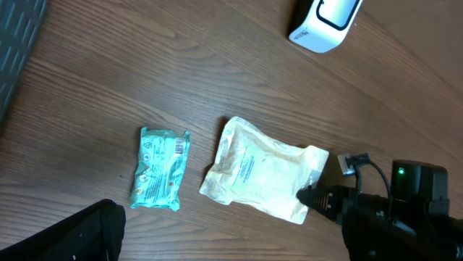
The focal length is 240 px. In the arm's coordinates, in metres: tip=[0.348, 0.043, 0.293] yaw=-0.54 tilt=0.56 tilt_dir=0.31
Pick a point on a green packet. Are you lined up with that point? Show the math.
Green packet: pixel (163, 154)
Going straight down, the gripper lands at: (160, 145)
Offset right in the image ≈ 0.005 m
Offset up in the image ≈ -0.014 m
Image right, in the arm's axes = (cos(yaw), sin(yaw)) = (cos(-0.54), sin(-0.54)) = (0.858, -0.514)
Image up, in the arm's axes = (-sin(yaw), cos(yaw)) = (0.514, 0.858)
Move = offset right * image right + offset up * image up = 0.005 * (0.858, -0.514) + (-0.014) * (0.514, 0.858) = (-0.003, -0.015) m
Target = tip + move = (0.348, 0.043) + (-0.003, -0.015) = (0.345, 0.028) m
Length of the move = sqrt((-0.003)^2 + (-0.015)^2) = 0.015 m
Lined up (within 0.02 m)? 0.015 < 0.02, so yes
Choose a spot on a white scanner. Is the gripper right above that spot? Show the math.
White scanner: pixel (323, 17)
Going straight down, the gripper lands at: (160, 145)
Offset right in the image ≈ 0.261 m
Offset up in the image ≈ 0.217 m
Image right, in the arm's axes = (cos(yaw), sin(yaw)) = (cos(-0.54), sin(-0.54)) = (0.858, -0.514)
Image up, in the arm's axes = (-sin(yaw), cos(yaw)) = (0.514, 0.858)
Move = offset right * image right + offset up * image up = 0.261 * (0.858, -0.514) + 0.217 * (0.514, 0.858) = (0.335, 0.052) m
Target = tip + move = (0.348, 0.043) + (0.335, 0.052) = (0.683, 0.095) m
Length of the move = sqrt(0.335^2 + 0.052^2) = 0.339 m
Lined up (within 0.02 m)? 0.339 >= 0.02, so no
